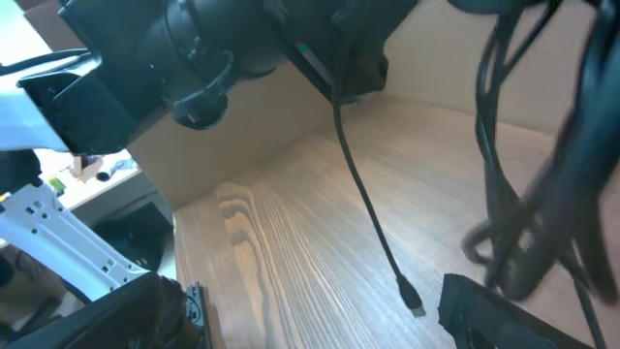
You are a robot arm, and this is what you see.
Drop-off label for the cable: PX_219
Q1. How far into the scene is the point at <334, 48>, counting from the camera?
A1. Around 11.8 centimetres.

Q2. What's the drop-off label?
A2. PX_219

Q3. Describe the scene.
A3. A wood-grain surface fills much of the view, with black equipment overhead and a thin black cable hanging down with a plug at its end. Blurry black cables are close to the camera on the right, and a white perforated bracket is on the left. Dark gripper fingers show at the bottom edge.

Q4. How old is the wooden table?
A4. The photo doesn't show the table's age, so I can't tell.

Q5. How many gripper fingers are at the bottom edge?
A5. Two.

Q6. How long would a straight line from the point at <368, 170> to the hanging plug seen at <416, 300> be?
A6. Around 35.9 centimetres.

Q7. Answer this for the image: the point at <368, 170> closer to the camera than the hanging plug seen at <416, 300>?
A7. No.

